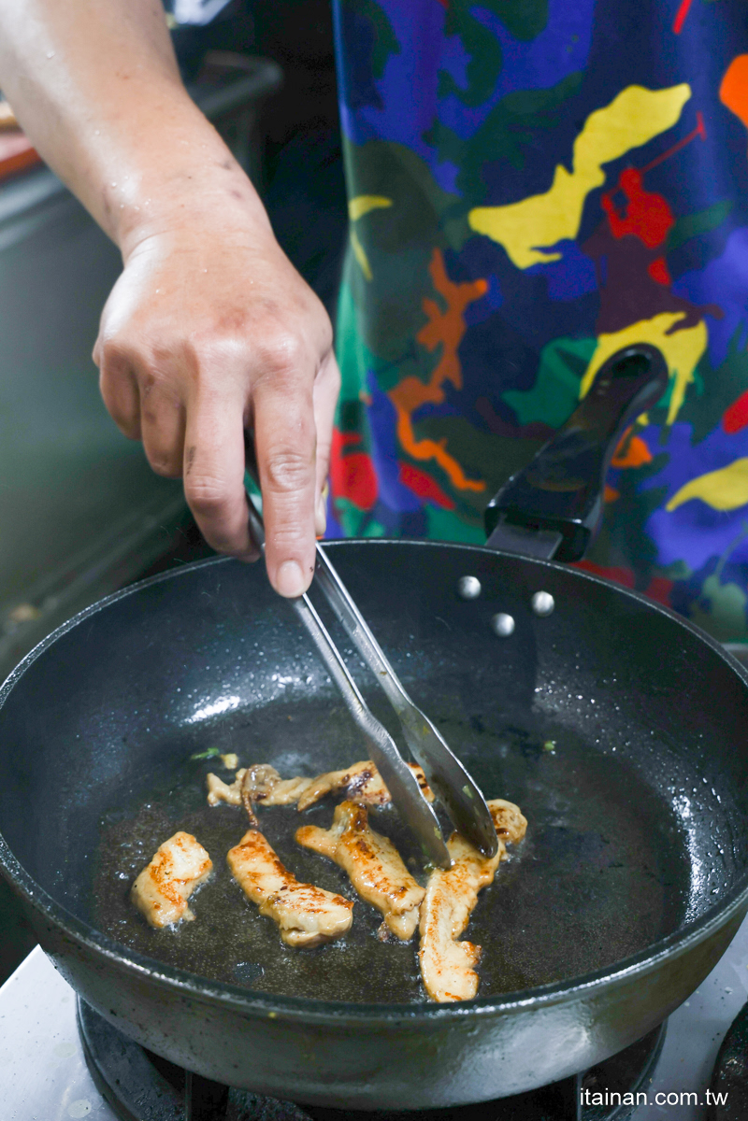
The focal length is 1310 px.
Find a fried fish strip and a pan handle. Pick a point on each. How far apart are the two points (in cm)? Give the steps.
Fried fish strip: at (304, 788), depth: about 51.1 cm
Pan handle: at (582, 455), depth: about 54.8 cm
Difference in the image plane: about 17.6 cm
Depth difference = 54.8 - 51.1 = 3.7 cm
Total distance = sqrt(difference in the image plane^2 + depth difference^2) = sqrt(17.6^2 + 3.7^2) = 18.0 cm
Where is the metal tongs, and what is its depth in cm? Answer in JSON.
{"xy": [405, 708], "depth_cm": 50.2}
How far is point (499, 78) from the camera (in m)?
0.577
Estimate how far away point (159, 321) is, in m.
0.462
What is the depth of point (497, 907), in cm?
46.3
